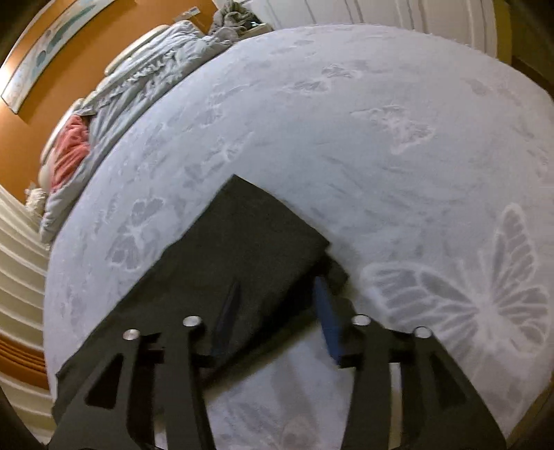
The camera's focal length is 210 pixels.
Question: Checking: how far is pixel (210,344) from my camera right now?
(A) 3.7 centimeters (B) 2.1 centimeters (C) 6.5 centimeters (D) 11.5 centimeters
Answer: (C) 6.5 centimeters

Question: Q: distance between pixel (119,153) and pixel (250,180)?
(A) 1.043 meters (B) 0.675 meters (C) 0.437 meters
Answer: (B) 0.675 meters

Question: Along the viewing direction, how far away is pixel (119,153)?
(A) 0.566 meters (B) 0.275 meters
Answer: (A) 0.566 meters

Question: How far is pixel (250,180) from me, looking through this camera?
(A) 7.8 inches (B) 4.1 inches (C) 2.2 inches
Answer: (A) 7.8 inches

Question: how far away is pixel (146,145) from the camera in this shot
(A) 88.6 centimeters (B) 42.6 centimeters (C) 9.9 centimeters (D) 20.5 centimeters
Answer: (B) 42.6 centimeters

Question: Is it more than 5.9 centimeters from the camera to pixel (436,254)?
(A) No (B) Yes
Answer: (B) Yes

